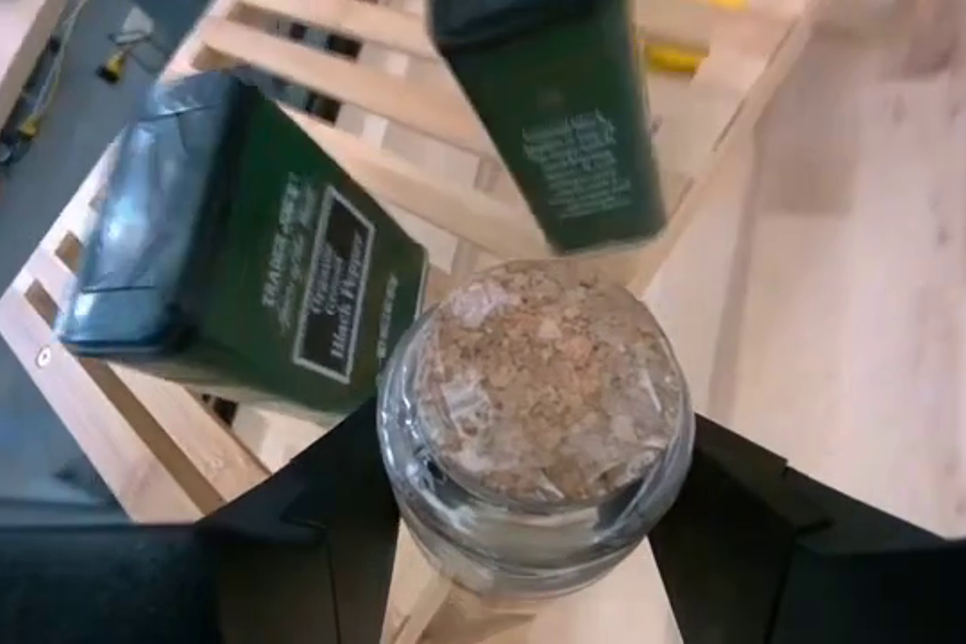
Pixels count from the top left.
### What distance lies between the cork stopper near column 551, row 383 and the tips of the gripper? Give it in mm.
42 mm

